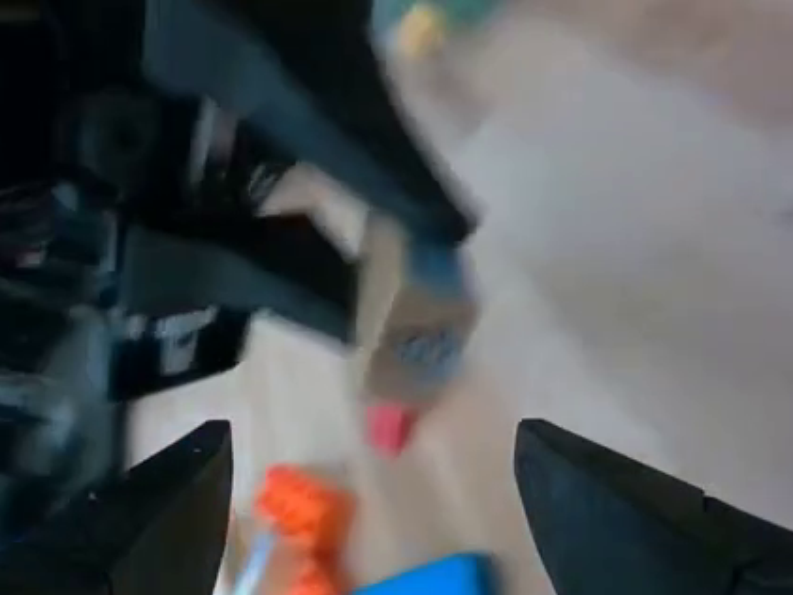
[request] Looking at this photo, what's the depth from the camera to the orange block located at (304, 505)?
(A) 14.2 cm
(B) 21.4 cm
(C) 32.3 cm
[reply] C
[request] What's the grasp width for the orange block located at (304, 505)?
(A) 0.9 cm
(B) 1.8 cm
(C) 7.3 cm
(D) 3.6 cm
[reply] D
